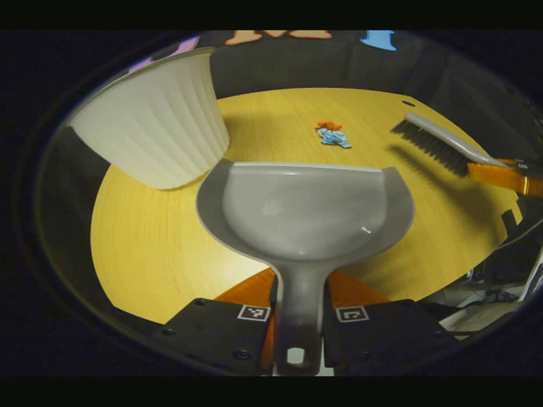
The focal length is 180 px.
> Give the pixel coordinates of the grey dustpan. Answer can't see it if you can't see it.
(305,206)
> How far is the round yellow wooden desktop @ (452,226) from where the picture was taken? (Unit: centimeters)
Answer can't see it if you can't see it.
16.3 cm.
